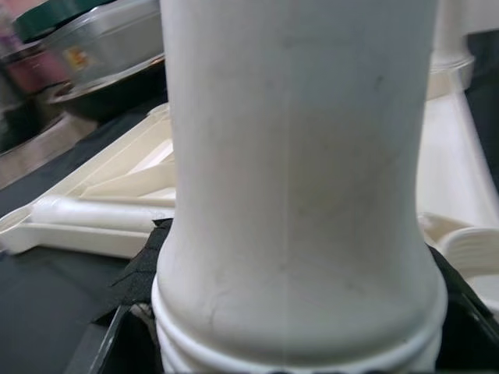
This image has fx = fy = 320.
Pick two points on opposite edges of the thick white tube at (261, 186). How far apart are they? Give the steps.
Actual size: about 4.8 cm
Endpoints: (178, 186), (414, 186)
Size in pixels = 414 - 178 = 236 px
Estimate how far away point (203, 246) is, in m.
0.062
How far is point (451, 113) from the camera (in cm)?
34.2
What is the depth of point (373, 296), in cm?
6.1
